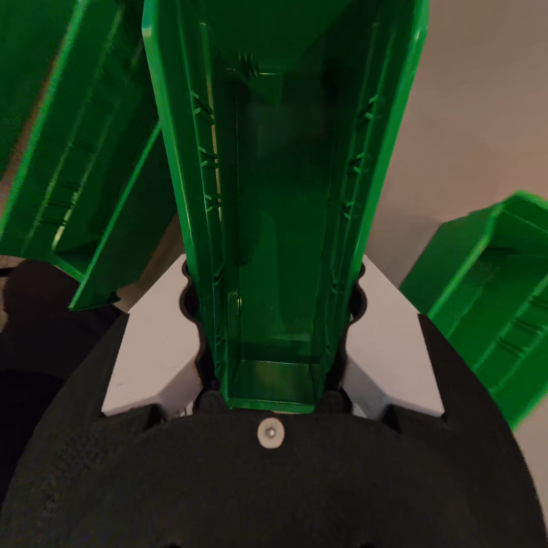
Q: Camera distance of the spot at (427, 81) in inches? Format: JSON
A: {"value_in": 9.5}
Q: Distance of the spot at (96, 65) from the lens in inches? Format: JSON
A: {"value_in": 8.3}
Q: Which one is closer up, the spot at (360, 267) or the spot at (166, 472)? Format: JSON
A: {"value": "spot at (166, 472)"}
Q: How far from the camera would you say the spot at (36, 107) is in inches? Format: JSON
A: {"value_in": 12.3}
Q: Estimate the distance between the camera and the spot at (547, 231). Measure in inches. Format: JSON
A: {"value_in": 7.0}
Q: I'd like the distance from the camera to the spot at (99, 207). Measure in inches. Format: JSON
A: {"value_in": 11.7}
